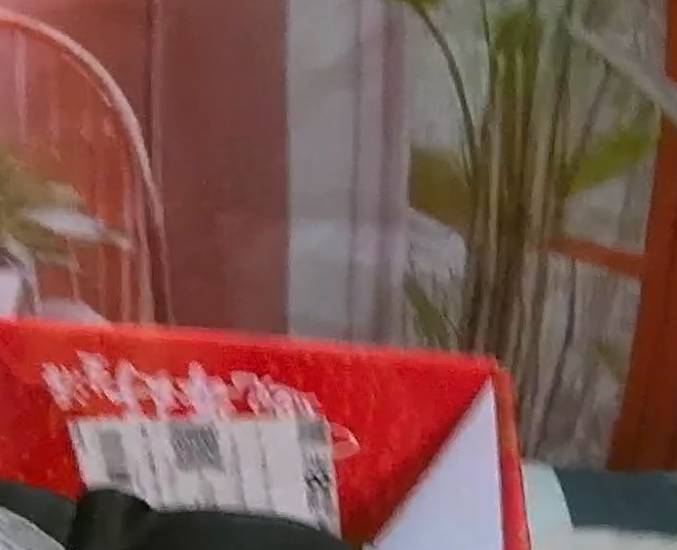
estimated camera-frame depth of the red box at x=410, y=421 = 32.0 centimetres
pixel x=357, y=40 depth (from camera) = 55.2 centimetres
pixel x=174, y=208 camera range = 61.9 centimetres
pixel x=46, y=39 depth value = 59.1 centimetres
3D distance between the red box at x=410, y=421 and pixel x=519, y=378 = 30.8 centimetres
